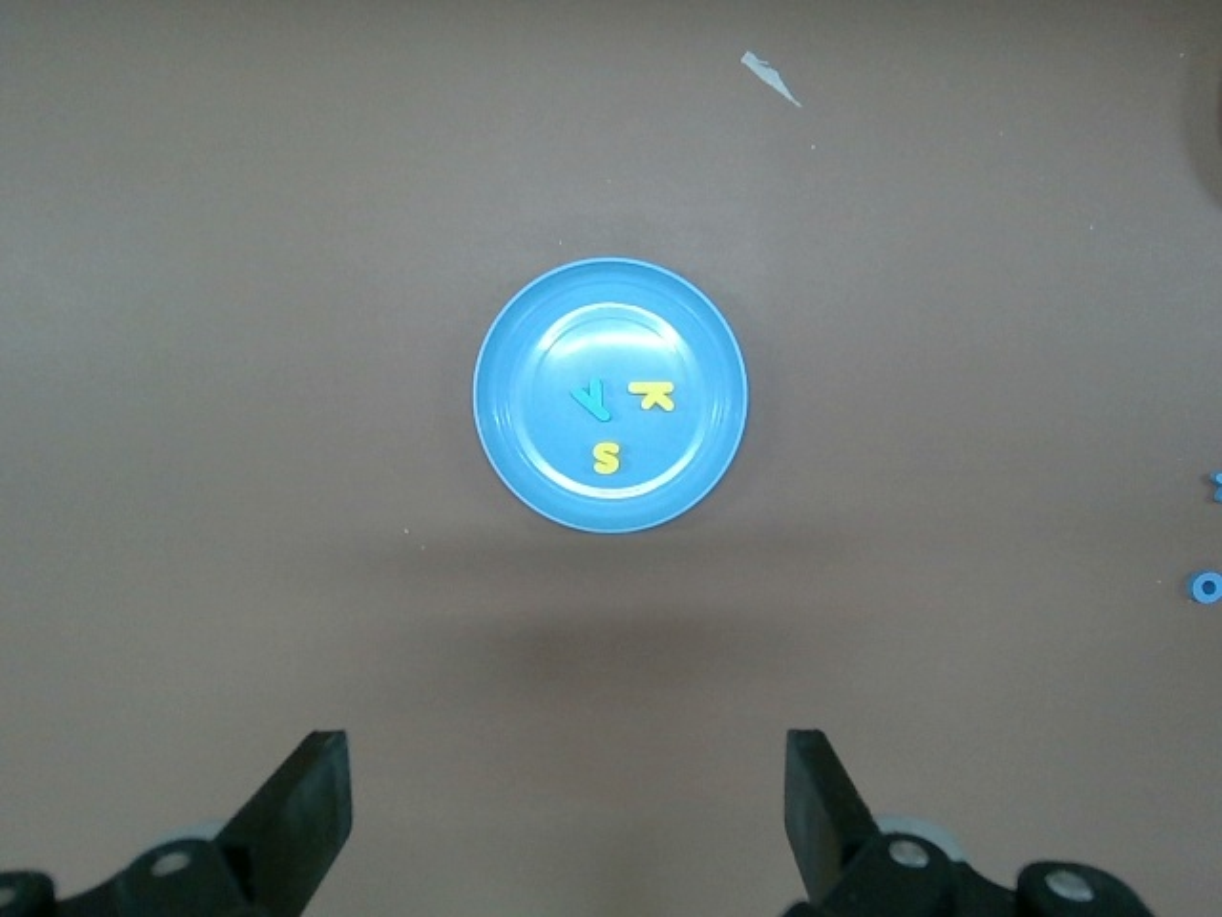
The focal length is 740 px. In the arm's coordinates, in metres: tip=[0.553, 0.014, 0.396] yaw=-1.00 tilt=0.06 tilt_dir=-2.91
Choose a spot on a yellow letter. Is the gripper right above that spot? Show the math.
Yellow letter: pixel (608, 449)
Going straight down, the gripper lands at: (613, 474)
Error right in the image ~ -0.003 m
Error up in the image ~ 0.019 m
Image right, in the arm's axes = (cos(yaw), sin(yaw)) = (cos(-1.00), sin(-1.00)) = (0.540, -0.841)
Image up, in the arm's axes = (-sin(yaw), cos(yaw)) = (0.841, 0.540)
Move = error right * image right + error up * image up = -0.003 * (0.540, -0.841) + 0.019 * (0.841, 0.540) = (0.014, 0.013) m
Target = tip + move = (0.553, 0.014) + (0.014, 0.013) = (0.567, 0.027) m
Distance to move = sqrt(0.014**2 + 0.013**2) = 0.019 m
Lined up (within 0.02 m)? 0.019 < 0.02, so yes
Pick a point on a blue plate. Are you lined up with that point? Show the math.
Blue plate: pixel (608, 367)
Going straight down, the gripper lands at: (613, 474)
Error right in the image ~ -0.002 m
Error up in the image ~ 0.080 m
Image right, in the arm's axes = (cos(yaw), sin(yaw)) = (cos(-1.00), sin(-1.00)) = (0.540, -0.841)
Image up, in the arm's axes = (-sin(yaw), cos(yaw)) = (0.841, 0.540)
Move = error right * image right + error up * image up = -0.002 * (0.540, -0.841) + 0.080 * (0.841, 0.540) = (0.066, 0.045) m
Target = tip + move = (0.553, 0.014) + (0.066, 0.045) = (0.619, 0.059) m
Distance to move = sqrt(0.066**2 + 0.045**2) = 0.080 m
Lined up (within 0.02 m)? 0.080 >= 0.02, so no
